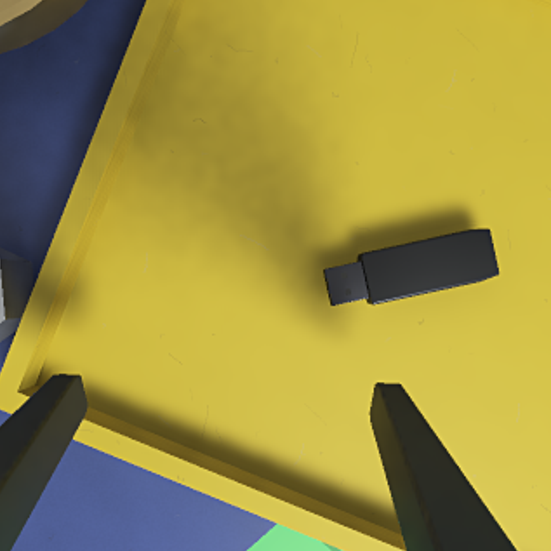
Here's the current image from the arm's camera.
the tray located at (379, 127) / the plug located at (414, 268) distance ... 4.8 cm
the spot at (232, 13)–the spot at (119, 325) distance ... 11.0 cm
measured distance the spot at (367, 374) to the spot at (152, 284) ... 7.8 cm
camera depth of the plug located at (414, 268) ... 12.8 cm
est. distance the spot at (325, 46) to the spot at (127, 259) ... 9.6 cm
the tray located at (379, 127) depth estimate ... 13.8 cm
